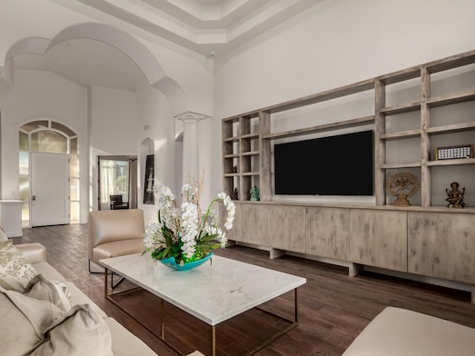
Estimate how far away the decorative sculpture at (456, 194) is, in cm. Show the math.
Edge pixels: (455, 181), (455, 207)
Real span ≈ 26.4 cm
Span in pixels = 207 - 181 = 26 px
Focal length ≈ 280 px
Distance from the camera = focal length × real span / span in pixels = 280 × 26.4 / 26 = 284.3 cm
